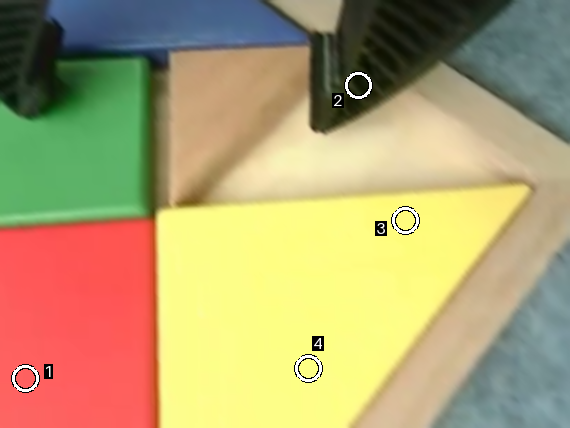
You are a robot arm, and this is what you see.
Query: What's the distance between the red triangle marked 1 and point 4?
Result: Best guess: 1.7 inches.
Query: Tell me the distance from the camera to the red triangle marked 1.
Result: Approximately 3.7 inches.
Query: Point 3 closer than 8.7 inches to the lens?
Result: Yep
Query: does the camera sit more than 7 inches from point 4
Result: Nope
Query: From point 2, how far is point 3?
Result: Somewhere around 1.0 inches.
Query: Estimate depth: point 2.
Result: Point 2 sits about 4.2 inches away.
